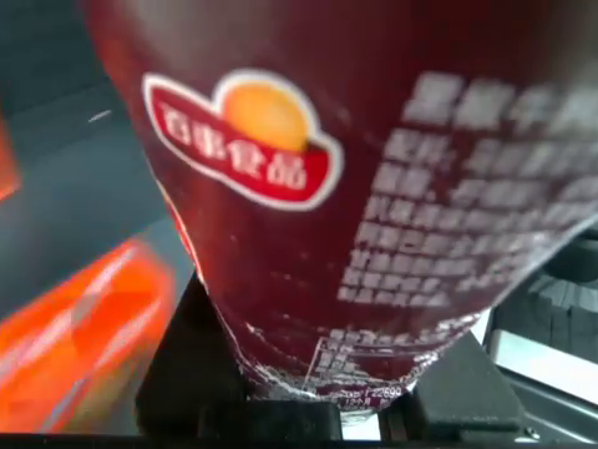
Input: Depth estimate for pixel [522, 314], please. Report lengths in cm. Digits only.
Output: 45.9
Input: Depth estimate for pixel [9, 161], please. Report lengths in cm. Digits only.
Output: 36.6
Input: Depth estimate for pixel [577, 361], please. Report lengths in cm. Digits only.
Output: 41.8
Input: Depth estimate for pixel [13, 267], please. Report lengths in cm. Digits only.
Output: 30.2
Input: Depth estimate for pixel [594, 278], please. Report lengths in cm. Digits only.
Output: 46.9
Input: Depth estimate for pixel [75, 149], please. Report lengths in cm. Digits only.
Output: 41.7
